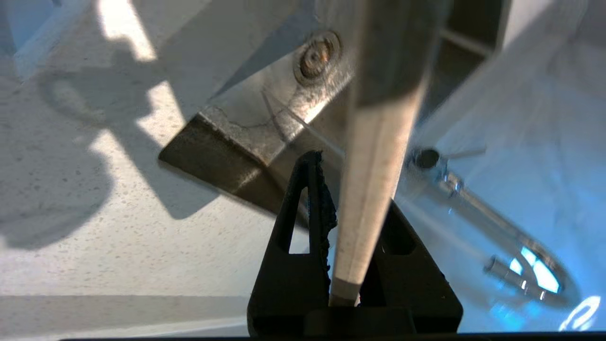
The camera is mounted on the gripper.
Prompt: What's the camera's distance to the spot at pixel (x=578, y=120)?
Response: The depth of the spot at pixel (x=578, y=120) is 22.8 inches.

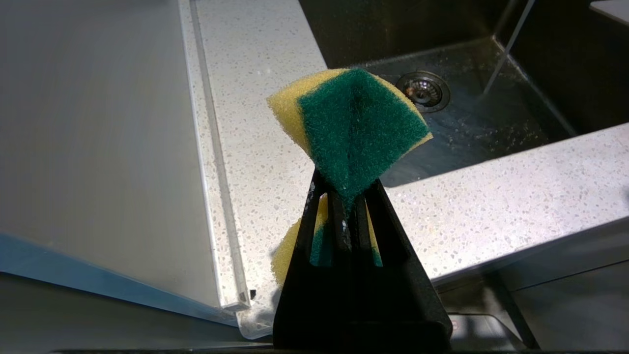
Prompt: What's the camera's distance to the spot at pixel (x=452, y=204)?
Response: The depth of the spot at pixel (x=452, y=204) is 13.0 inches.

